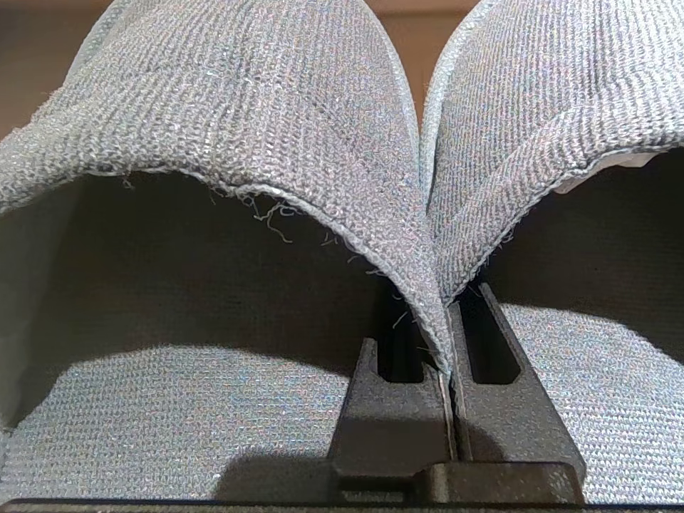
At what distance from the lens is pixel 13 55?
3.485ft

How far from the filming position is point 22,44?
1.08 metres

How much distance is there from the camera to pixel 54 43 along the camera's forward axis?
1069mm

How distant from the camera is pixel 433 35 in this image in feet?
3.41
